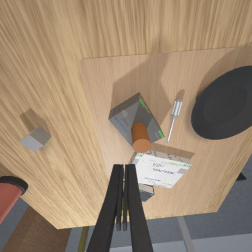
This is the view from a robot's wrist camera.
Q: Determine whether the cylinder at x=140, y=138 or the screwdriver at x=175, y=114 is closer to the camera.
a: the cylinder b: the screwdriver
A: a
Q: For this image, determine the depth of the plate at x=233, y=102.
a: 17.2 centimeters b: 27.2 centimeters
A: b
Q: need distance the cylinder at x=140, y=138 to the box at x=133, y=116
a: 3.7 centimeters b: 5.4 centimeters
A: b
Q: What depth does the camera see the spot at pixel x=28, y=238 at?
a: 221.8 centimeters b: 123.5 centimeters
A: b
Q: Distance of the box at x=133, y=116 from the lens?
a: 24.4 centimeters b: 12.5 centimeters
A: a
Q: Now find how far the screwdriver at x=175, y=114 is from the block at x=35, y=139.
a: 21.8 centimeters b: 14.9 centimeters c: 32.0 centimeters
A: c
